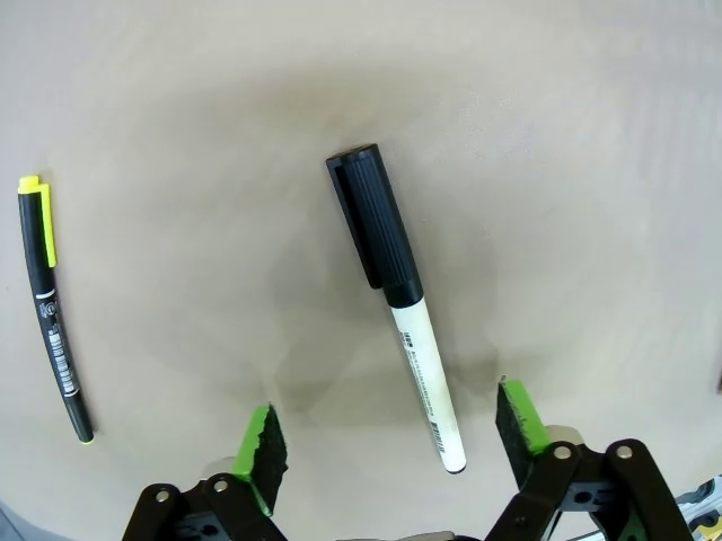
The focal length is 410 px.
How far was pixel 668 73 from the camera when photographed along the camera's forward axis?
0.103 metres

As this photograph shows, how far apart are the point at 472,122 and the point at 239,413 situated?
142 millimetres

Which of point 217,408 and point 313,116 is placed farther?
point 217,408

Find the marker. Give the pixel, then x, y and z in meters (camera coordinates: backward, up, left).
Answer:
[394, 282], at (-0.127, -0.003, -0.011)

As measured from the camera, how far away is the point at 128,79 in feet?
0.362

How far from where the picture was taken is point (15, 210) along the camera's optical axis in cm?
12.7

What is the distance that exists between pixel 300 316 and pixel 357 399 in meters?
0.042

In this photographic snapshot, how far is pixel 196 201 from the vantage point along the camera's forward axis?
126mm

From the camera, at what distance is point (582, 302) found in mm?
138

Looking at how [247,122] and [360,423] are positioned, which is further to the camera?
[360,423]

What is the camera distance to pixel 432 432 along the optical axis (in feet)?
0.525

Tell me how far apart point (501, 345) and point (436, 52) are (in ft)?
0.343

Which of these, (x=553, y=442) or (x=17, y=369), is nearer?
(x=553, y=442)

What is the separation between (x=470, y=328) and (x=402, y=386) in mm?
35

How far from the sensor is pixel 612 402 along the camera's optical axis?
15.8 centimetres

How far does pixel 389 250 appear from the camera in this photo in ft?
0.402

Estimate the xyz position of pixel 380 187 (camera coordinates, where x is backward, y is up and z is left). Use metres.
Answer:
(-0.115, 0.024, -0.006)

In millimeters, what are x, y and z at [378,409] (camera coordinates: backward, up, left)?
(-158, -55, -8)
